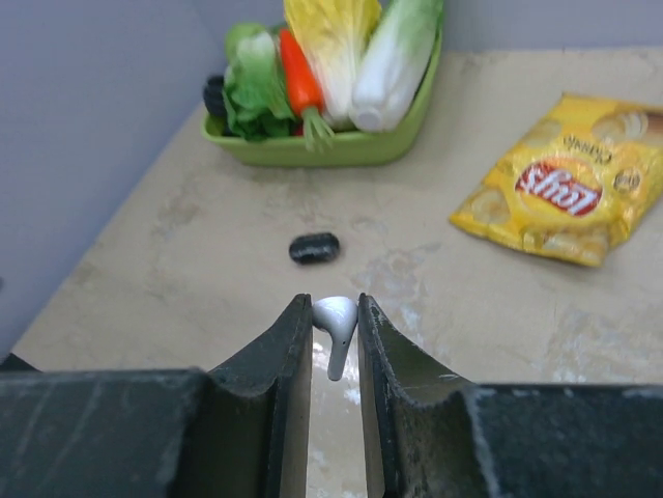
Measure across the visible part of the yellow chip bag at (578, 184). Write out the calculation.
Real span ≈ 16.1 cm
Opposite edges: (524, 137), (632, 231)
Apparent span = √((632 − 524)² + (231 − 137)²) = 143 px
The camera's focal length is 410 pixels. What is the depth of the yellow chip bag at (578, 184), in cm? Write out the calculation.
Distance from the camera = focal length × real span ÷ apparent span = 410 × 16.1 ÷ 143 = 46.2 cm
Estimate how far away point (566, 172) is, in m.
0.45
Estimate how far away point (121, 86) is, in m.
0.72
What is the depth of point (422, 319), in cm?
44.1
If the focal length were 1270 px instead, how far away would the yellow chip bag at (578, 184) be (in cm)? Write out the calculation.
Distance from the camera = focal length × real span ÷ apparent span = 1270 × 16.1 ÷ 143 = 143.0 cm
